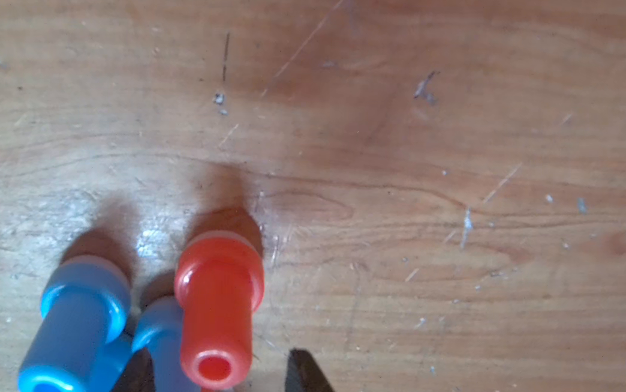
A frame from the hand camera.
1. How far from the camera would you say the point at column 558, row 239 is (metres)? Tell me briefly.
0.141 m.
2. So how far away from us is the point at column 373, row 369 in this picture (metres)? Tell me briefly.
Its depth is about 0.159 m.
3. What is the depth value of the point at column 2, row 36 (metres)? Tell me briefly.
I'd say 0.082 m.
